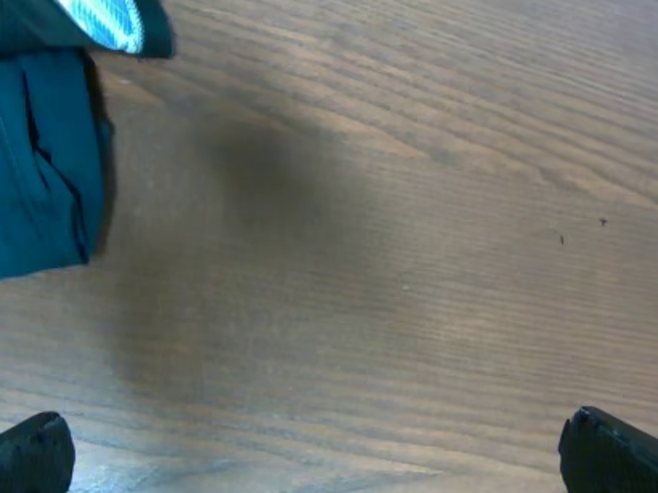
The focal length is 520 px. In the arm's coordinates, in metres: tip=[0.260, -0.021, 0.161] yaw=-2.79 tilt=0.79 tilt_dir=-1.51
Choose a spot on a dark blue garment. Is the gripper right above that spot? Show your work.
Dark blue garment: pixel (2, 220)
Going straight down, the gripper lands at: (218, 419)
Offset right in the picture ≈ -0.099 m
Offset up in the picture ≈ 0.079 m
Picture right, in the arm's axes = (cos(yaw), sin(yaw)) = (cos(-2.79), sin(-2.79)) = (-0.939, -0.344)
Picture up, in the arm's axes = (-sin(yaw), cos(yaw)) = (0.344, -0.939)
Move = offset right × picture right + offset up × picture up = -0.099 × (-0.939, -0.344) + 0.079 × (0.344, -0.939) = (0.120, -0.040) m
Goal = tip + move = (0.260, -0.021) + (0.120, -0.040) = (0.380, -0.061) m
Distance to move = √(0.120² + (-0.040)²) = 0.126 m
Lined up (within 0.02 m)? 0.126 ≥ 0.02, so no
